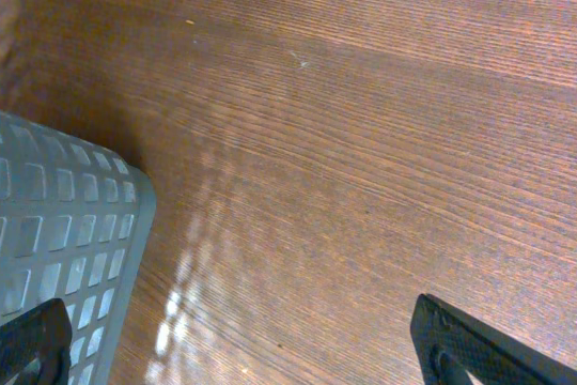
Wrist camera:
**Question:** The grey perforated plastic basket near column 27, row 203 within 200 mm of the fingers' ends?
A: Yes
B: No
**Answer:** A

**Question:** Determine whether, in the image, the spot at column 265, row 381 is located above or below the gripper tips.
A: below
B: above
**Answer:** A

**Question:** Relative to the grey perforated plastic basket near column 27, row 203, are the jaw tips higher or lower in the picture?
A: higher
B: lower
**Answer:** B

